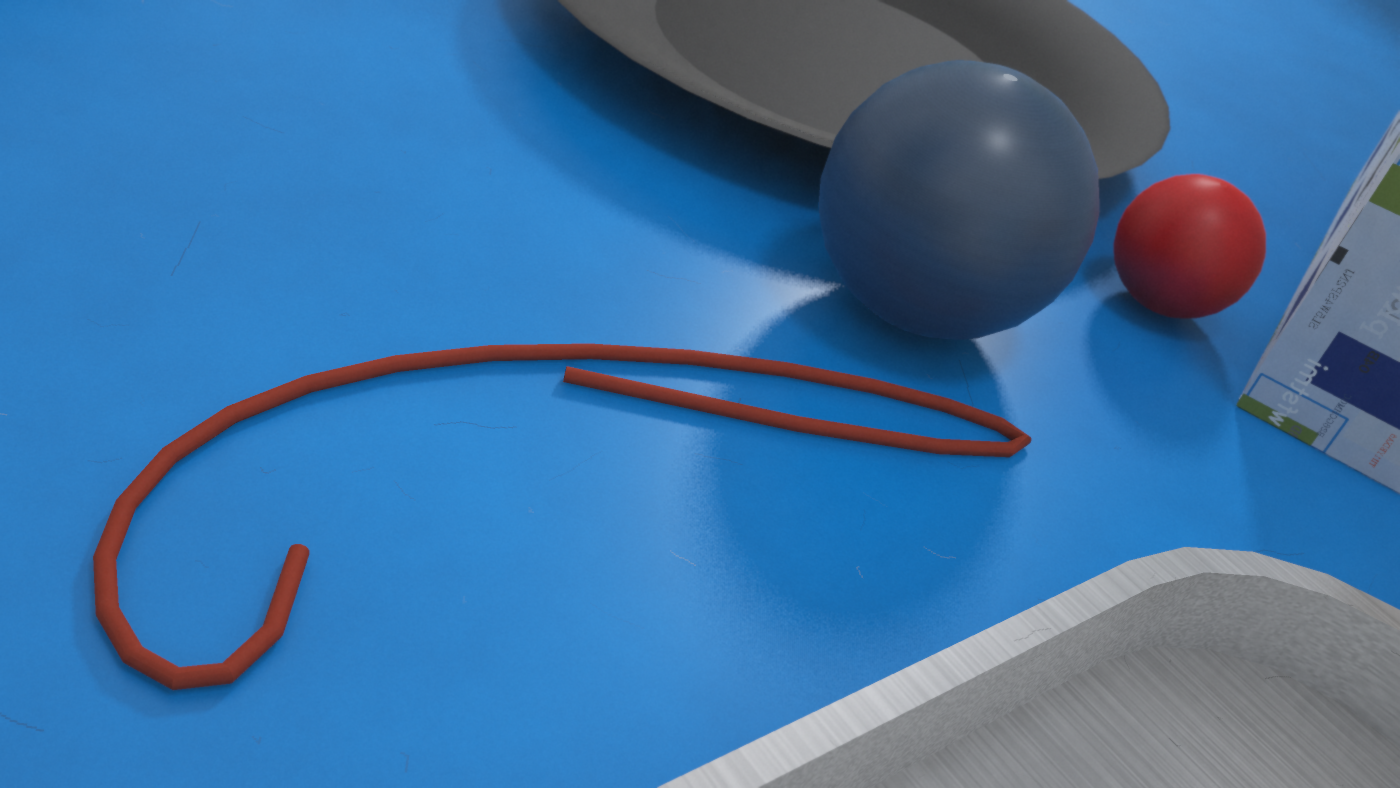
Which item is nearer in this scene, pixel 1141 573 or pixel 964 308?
pixel 1141 573

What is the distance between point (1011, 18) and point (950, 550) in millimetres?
295

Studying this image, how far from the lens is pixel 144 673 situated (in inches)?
7.92

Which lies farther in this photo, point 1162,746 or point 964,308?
point 964,308

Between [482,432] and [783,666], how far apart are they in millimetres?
76

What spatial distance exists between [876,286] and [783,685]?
11.1 centimetres

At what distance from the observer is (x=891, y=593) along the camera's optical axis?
259 mm

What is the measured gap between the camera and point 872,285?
1.018 ft

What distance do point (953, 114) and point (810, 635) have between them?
12.2 cm

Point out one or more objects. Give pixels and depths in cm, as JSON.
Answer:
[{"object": "ball", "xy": [1189, 246], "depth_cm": 35.0}]

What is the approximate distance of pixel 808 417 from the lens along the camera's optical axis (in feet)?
0.973

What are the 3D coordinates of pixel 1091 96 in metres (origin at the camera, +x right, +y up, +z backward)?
(0.135, 0.103, -0.458)

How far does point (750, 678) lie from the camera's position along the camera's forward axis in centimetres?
23.3

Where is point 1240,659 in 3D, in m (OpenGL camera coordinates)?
(0.108, -0.053, -0.266)

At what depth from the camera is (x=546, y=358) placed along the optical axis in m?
0.287

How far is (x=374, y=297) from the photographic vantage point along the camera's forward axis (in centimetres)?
29.0

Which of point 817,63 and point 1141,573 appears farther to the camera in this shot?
point 817,63

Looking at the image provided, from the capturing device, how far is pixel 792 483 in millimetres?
277
